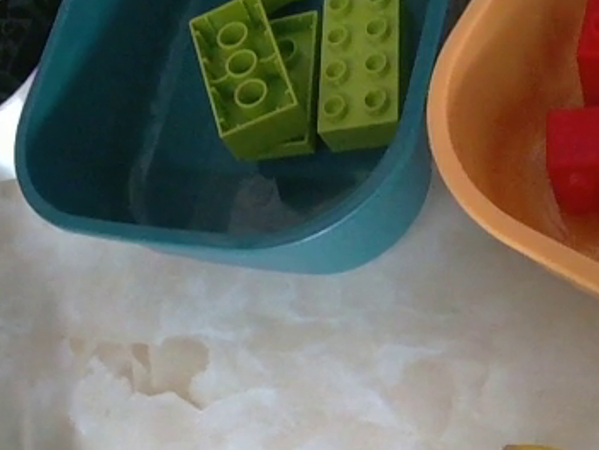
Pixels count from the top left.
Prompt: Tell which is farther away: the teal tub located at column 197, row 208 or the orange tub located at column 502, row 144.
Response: teal tub

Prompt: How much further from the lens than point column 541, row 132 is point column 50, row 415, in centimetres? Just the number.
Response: 5.0

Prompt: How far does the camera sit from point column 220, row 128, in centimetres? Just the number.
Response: 25.3

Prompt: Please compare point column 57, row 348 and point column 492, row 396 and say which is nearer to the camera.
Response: point column 492, row 396

